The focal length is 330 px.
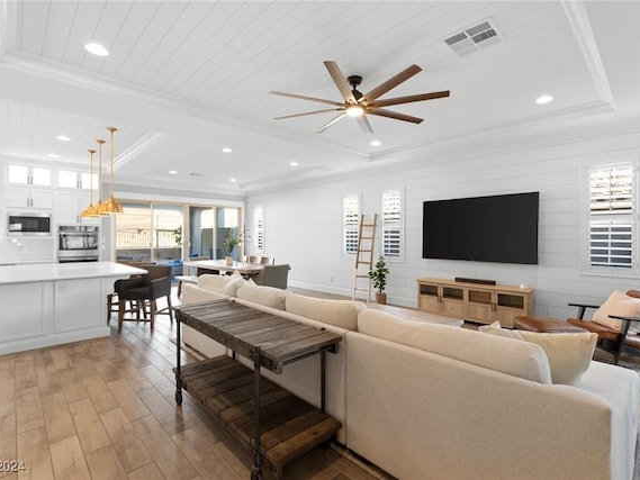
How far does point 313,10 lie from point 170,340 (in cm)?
402

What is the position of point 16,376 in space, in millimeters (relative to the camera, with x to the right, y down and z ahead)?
(-2948, 1321, 3194)

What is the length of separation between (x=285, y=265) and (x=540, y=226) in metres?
4.20

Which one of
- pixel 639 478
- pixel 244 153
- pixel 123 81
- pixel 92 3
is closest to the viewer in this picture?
pixel 639 478

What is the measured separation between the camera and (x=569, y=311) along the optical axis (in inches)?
180

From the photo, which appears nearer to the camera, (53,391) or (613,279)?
(53,391)

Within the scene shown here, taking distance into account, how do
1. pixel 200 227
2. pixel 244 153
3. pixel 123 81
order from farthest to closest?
pixel 200 227 > pixel 244 153 > pixel 123 81

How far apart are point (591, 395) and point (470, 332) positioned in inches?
20.4

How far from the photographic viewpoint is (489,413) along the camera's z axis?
58.1 inches

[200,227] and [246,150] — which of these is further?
[200,227]

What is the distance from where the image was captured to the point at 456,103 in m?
3.82

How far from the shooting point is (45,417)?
2.49 metres

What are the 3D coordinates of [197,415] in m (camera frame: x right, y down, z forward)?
(-0.95, 1.35, 2.53)

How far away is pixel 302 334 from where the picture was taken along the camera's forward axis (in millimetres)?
2088

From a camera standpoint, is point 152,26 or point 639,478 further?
point 152,26

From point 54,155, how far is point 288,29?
20.0ft

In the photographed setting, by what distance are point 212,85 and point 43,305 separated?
3.37 m

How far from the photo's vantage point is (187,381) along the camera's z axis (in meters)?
2.57

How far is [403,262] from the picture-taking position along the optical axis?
648 centimetres

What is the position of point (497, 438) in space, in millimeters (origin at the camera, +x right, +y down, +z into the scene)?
(786, 881, 1446)

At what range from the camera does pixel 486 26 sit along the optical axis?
2424 mm

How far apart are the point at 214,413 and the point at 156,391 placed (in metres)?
1.04

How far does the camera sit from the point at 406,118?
3246 mm
